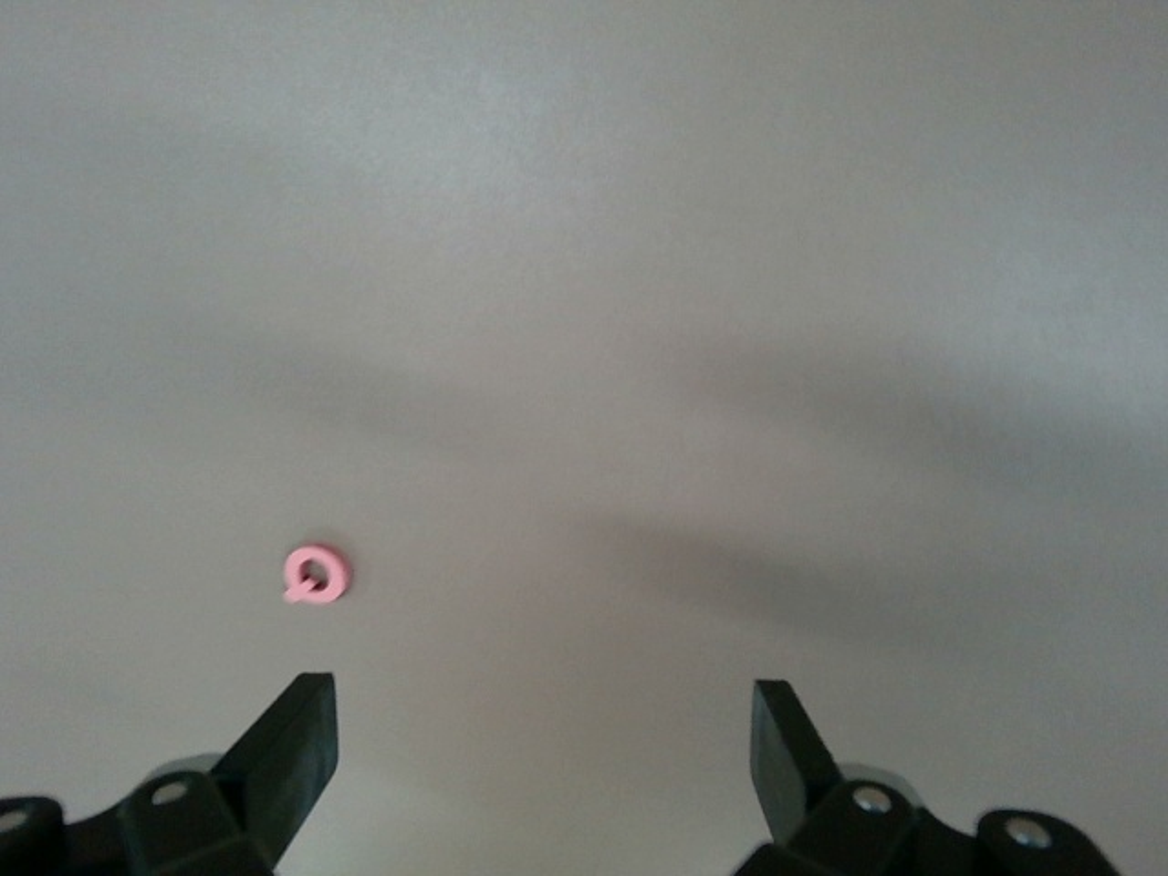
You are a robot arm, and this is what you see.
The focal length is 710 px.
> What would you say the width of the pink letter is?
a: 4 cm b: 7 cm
a
